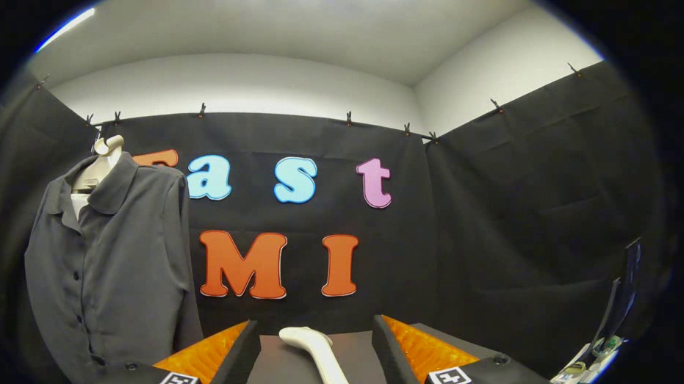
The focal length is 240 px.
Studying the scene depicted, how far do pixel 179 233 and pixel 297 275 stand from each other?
777 millimetres

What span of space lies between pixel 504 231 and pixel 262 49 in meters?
2.80

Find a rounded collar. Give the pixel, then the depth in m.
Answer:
(114, 190), 0.291 m

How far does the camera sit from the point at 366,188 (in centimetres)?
129.9

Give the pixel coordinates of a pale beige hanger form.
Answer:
(99, 164)

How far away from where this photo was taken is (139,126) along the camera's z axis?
1.02m

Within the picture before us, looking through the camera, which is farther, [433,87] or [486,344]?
[433,87]

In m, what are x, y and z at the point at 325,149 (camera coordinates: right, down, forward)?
(-0.084, -0.271, 1.305)

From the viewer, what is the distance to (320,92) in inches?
85.72

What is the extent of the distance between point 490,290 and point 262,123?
5.183 ft

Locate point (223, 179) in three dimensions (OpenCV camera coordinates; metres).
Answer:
(-0.555, -0.083, 1.046)

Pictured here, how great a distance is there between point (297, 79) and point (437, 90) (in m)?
1.47

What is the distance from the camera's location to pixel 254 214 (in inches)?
40.95

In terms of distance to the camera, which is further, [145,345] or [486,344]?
[486,344]

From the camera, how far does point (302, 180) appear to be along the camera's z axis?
1182mm

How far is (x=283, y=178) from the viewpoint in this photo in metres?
1.15

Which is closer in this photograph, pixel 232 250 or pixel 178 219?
pixel 178 219

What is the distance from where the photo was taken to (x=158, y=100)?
1.52 m

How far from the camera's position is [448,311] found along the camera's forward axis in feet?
3.71
